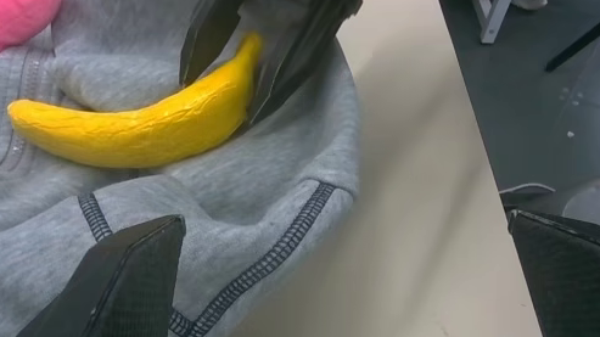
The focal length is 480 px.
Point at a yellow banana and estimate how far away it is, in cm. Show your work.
Location: (195, 119)
Edge pixels: (40, 147), (252, 86)
Apparent span = sqrt((252 - 40)^2 + (147 - 86)^2) = 221 px
Actual span ≈ 10.1 cm
Distance = focal length * actual span / apparent span = 480 * 10.1 / 221 = 21.9 cm
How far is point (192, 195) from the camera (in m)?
0.20
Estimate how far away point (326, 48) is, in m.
0.22
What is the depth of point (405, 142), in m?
0.29
